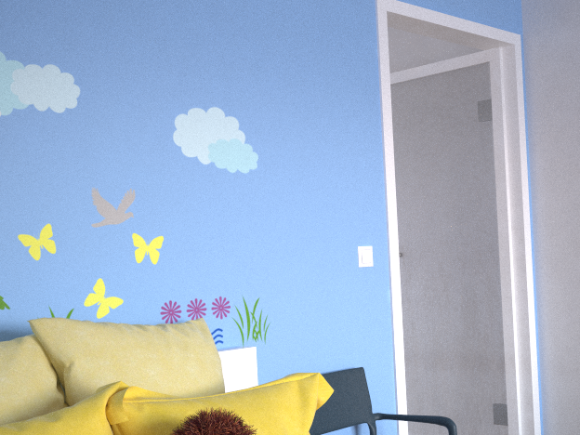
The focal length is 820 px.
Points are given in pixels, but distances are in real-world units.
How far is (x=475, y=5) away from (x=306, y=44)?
1125mm

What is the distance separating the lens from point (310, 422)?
2036mm

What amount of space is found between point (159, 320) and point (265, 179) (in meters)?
0.64

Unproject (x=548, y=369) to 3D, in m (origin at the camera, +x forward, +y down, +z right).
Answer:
(3.91, 0.74, 1.26)

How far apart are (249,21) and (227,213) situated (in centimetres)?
68

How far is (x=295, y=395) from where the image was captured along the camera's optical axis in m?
2.10

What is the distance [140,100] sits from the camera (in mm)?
2573

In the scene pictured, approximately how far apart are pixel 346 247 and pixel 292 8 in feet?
2.94

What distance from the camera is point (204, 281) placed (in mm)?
2673

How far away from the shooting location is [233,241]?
277 cm

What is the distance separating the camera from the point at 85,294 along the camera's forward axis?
7.87ft

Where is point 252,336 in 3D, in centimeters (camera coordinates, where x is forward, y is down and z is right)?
(279, 41, -13)

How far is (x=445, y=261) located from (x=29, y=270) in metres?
2.46

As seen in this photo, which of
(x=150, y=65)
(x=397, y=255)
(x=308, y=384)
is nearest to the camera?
(x=308, y=384)

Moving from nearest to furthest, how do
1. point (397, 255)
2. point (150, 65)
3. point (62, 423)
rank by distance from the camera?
point (62, 423) < point (150, 65) < point (397, 255)

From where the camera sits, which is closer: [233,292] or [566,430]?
[233,292]

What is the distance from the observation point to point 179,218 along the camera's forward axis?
8.63 feet

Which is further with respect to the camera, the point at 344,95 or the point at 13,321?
the point at 344,95

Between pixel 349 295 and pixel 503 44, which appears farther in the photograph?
pixel 503 44

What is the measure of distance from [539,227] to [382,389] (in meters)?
1.31

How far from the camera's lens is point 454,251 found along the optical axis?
418 cm

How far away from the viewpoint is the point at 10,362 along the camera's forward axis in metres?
1.97

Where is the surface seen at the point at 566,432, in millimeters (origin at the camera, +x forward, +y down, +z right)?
(3834, 1028, 1322)
